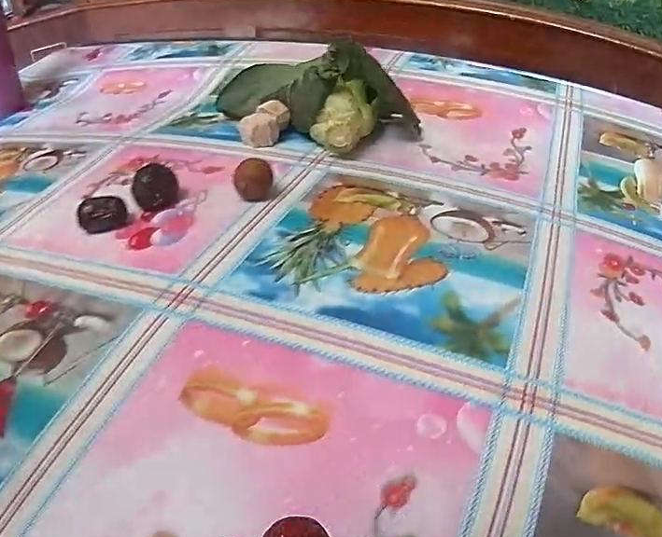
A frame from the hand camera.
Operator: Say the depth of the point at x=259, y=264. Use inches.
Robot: 10.1 in
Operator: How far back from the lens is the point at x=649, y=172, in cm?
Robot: 35.0 cm
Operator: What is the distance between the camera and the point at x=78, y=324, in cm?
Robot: 22.4 cm
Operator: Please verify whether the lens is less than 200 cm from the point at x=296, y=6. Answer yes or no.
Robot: yes
